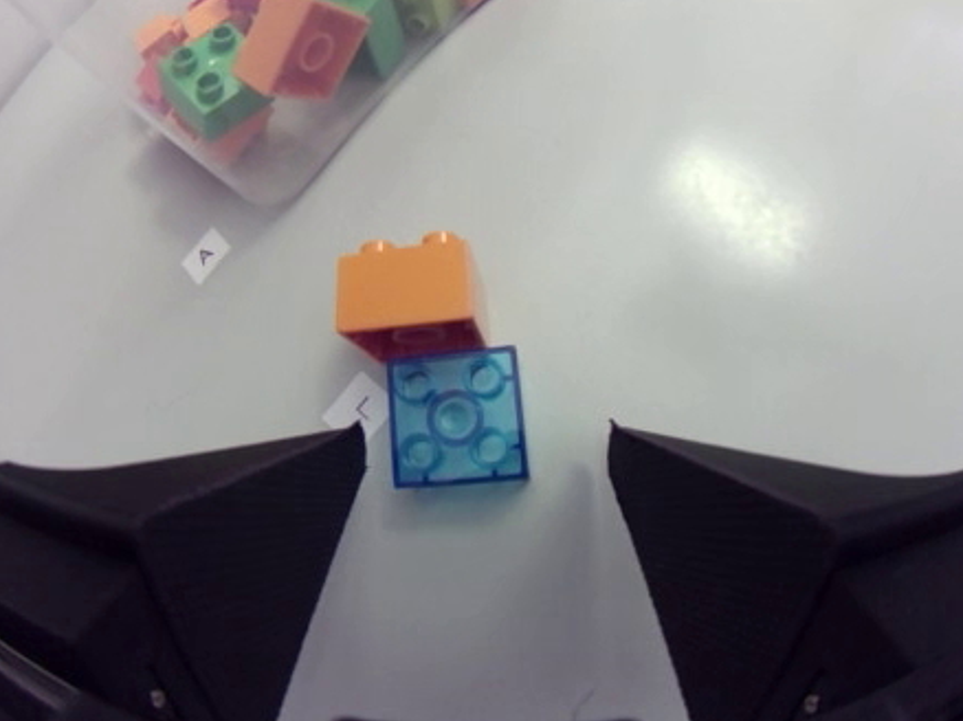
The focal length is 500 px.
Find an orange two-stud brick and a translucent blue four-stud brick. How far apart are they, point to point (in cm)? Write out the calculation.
Orange two-stud brick: pixel (407, 300), depth ~ 10.9 cm
Translucent blue four-stud brick: pixel (458, 418), depth ~ 11.2 cm
Offset in the image plane ~ 2.9 cm
Depth offset = 11.2 - 10.9 = 0.3 cm
Distance = sqrt(offset in the image plane**2 + depth offset**2) = sqrt(2.9**2 + 0.3**2) = 2.9 cm
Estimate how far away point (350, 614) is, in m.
0.12
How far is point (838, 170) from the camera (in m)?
0.14
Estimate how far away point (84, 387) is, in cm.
15.0
